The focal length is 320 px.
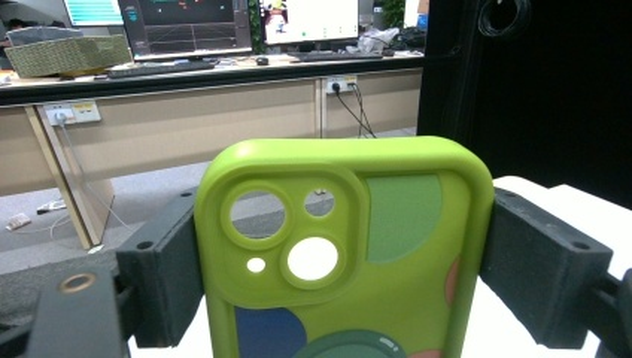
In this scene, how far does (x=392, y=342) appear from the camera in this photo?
0.094 m

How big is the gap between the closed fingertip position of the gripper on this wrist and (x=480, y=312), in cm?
30.7

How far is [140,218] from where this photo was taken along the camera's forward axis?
68.86 inches

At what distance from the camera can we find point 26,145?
124.8 centimetres

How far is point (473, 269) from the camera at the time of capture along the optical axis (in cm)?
8.8

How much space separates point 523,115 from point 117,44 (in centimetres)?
175.5

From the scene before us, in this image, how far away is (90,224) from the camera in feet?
4.828

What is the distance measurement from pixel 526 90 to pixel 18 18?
430.2cm

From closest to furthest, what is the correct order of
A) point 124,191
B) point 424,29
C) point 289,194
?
point 289,194, point 424,29, point 124,191

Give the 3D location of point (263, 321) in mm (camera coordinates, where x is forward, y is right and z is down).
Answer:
(87, -14, 38)

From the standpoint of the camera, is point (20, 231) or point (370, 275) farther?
point (20, 231)

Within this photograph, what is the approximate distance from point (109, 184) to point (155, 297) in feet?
7.160

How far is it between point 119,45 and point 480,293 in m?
1.748

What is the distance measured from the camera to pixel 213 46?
170.4 centimetres

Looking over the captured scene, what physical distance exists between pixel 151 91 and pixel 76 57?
0.504 m

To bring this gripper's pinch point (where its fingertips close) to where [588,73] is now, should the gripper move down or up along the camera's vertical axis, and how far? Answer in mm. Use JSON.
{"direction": "up", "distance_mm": 335}

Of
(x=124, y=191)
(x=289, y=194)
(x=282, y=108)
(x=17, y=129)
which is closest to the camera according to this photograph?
(x=289, y=194)

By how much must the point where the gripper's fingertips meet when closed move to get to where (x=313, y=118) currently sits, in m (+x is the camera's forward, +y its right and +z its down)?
(1.603, -0.021, -0.330)

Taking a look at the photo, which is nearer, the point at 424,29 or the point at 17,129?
the point at 17,129

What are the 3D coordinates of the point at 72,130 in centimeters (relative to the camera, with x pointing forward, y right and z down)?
(129.8, -98.4, -19.9)

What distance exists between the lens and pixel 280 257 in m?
0.081

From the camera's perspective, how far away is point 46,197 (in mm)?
1941

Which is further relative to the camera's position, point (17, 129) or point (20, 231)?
point (20, 231)

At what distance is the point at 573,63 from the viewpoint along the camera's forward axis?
3.356ft

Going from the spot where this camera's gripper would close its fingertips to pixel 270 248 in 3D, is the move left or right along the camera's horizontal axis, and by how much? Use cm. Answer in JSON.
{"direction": "left", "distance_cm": 2.1}

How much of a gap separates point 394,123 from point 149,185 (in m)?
1.591

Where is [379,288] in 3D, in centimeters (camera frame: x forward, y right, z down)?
(8.7, 1.7, 2.9)
